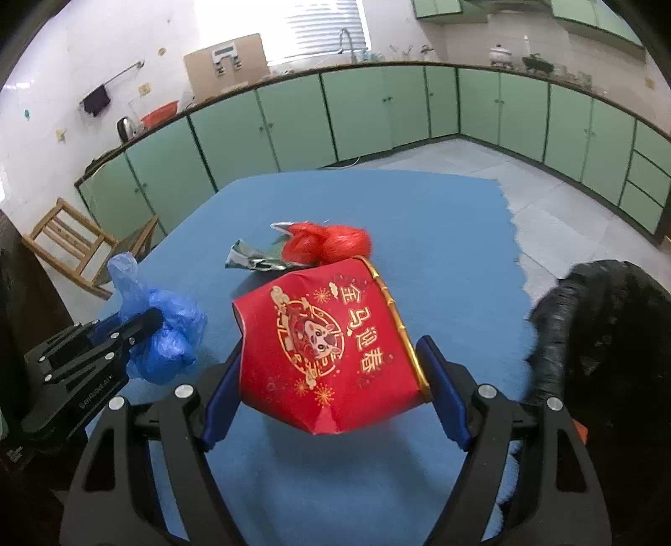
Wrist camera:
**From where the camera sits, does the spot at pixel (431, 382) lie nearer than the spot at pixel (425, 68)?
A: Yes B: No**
A

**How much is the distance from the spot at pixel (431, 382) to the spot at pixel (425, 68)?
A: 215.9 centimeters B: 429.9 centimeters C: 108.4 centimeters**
A

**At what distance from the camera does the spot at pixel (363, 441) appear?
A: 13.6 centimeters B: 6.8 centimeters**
A

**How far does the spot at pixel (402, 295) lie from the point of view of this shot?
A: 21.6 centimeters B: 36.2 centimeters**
A

